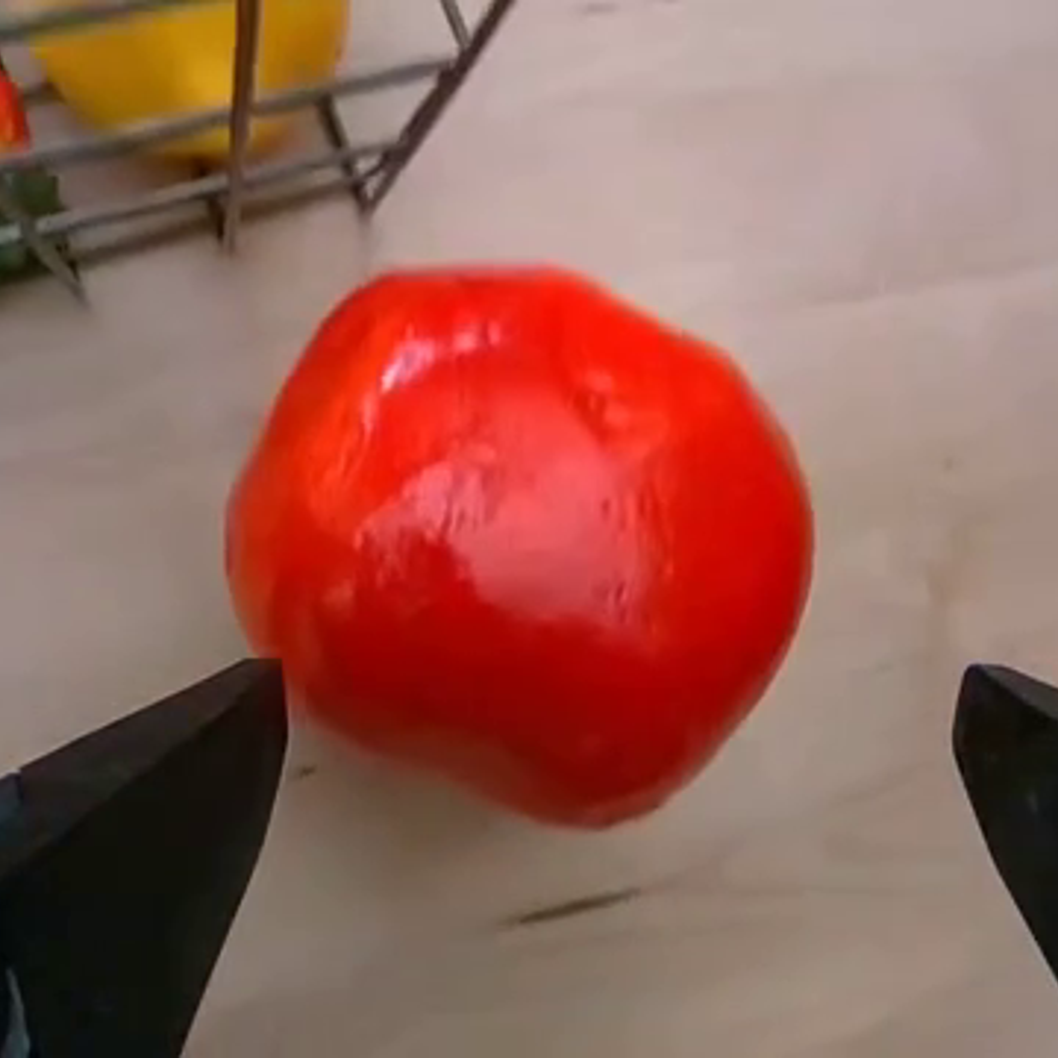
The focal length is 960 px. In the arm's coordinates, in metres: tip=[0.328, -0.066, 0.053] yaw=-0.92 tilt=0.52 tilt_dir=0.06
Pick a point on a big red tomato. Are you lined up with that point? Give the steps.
Big red tomato: pixel (524, 545)
Spot straight below the gripper: (575, 702)
Offset right in the image ≈ -0.007 m
Offset up in the image ≈ 0.018 m
Image right, in the arm's axes = (cos(yaw), sin(yaw)) = (cos(-0.92), sin(-0.92)) = (0.606, -0.796)
Image up, in the arm's axes = (-sin(yaw), cos(yaw)) = (0.796, 0.606)
Move = offset right * image right + offset up * image up = -0.007 * (0.606, -0.796) + 0.018 * (0.796, 0.606) = (0.010, 0.016) m
Goal = tip + move = (0.328, -0.066) + (0.010, 0.016) = (0.338, -0.050) m
Distance to move = sqrt(0.010^2 + 0.016^2) = 0.019 m
Lined up (within 0.02 m)? 0.019 < 0.02, so yes
